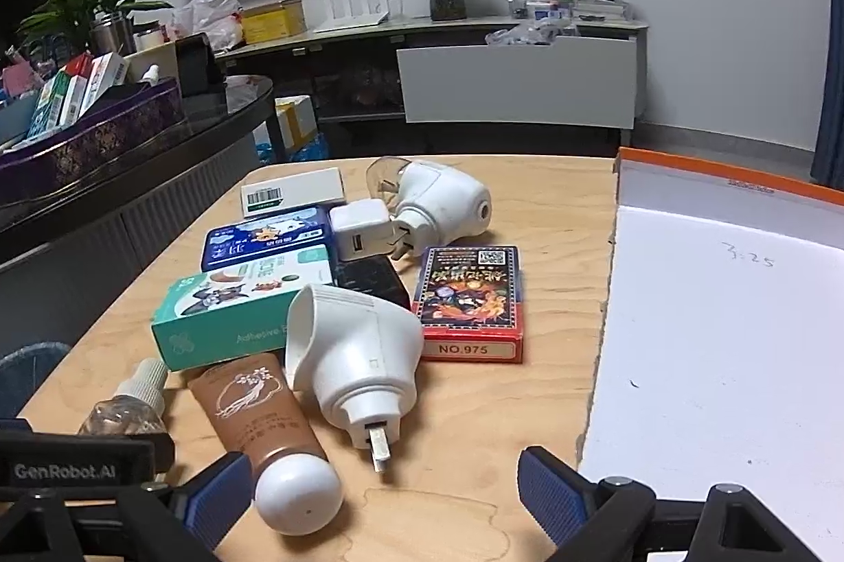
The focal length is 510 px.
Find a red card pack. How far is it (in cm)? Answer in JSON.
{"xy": [467, 307], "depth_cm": 26.2}
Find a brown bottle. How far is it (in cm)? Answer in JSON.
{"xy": [245, 396], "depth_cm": 22.2}
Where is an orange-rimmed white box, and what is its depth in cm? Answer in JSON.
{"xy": [764, 356], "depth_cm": 22.0}
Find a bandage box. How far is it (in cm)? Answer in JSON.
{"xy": [226, 313], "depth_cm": 25.1}
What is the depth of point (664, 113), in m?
1.447
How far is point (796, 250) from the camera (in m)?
0.289
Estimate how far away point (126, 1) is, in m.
0.747
